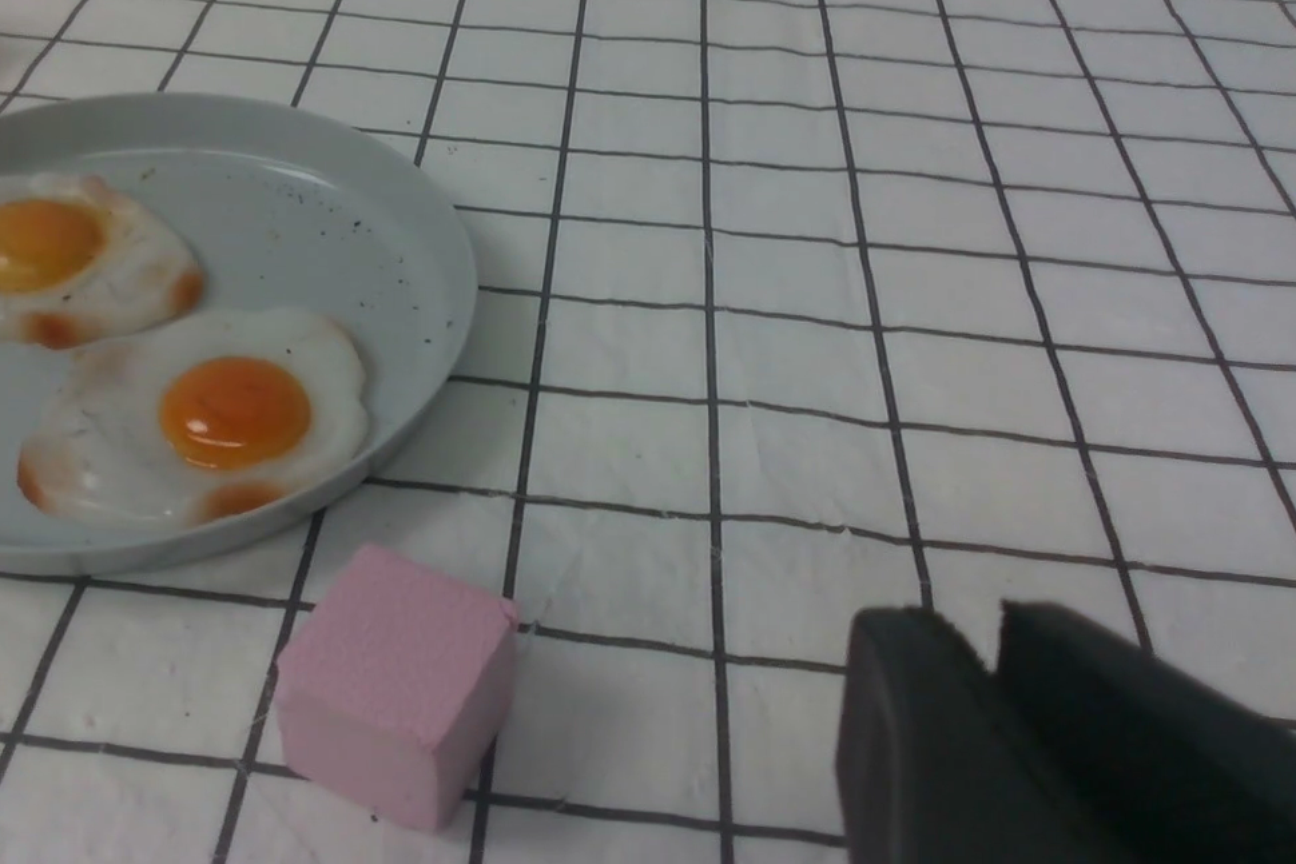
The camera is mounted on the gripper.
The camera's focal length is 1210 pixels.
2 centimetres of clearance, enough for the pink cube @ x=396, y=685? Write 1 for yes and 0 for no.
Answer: 0
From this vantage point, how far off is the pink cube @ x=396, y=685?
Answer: The camera is 8.6 inches from the pink cube @ x=396, y=685.
